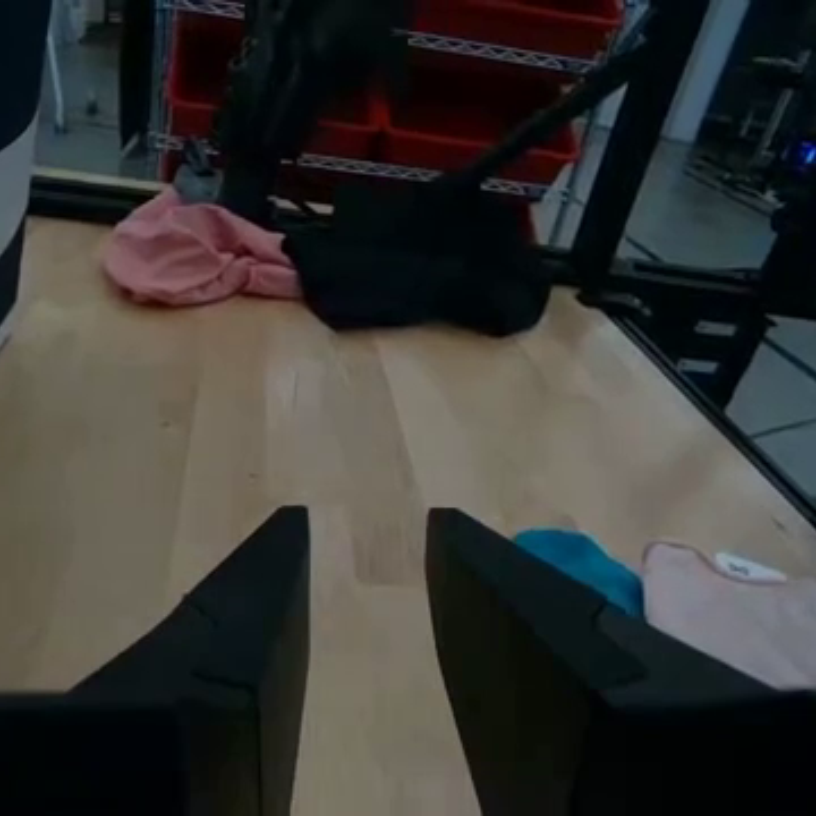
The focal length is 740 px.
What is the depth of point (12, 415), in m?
0.407
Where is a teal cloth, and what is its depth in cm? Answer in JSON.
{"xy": [563, 547], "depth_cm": 35.1}
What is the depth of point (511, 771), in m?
0.076
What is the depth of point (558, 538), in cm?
35.6
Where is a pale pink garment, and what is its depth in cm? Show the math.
Location: (191, 257)
Opposite edges: (107, 247), (279, 247)
Span in the image = 279 - 107 = 172 px
True span: about 14.6 cm
Distance = focal length * true span / span in the image = 740 * 14.6 / 172 = 62.8 cm
